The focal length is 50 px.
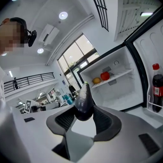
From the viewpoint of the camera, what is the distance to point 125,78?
37.0 centimetres

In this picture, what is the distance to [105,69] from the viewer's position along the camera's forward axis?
455mm

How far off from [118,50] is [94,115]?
0.352m

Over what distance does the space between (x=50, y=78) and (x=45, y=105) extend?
4.855m

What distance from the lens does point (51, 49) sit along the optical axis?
3.534 metres

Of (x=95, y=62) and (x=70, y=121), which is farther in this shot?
(x=95, y=62)

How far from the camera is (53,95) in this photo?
4722 millimetres

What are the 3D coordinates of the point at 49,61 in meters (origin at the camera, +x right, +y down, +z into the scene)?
(-3.185, -1.940, 4.056)

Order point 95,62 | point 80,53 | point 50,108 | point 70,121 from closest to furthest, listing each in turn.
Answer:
point 70,121
point 50,108
point 95,62
point 80,53

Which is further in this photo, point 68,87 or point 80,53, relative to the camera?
point 68,87

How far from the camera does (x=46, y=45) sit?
2.770m

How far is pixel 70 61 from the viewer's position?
149.64 inches

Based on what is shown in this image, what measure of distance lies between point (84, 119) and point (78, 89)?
396.7cm

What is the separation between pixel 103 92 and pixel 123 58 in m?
0.408

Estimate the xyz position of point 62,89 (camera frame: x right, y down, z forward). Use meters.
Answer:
(-1.759, 0.795, 4.362)

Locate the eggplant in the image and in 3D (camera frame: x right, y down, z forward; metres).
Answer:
[84,100], at (0.007, 0.042, 0.103)

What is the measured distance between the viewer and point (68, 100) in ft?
11.335

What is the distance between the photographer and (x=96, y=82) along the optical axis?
0.432 m
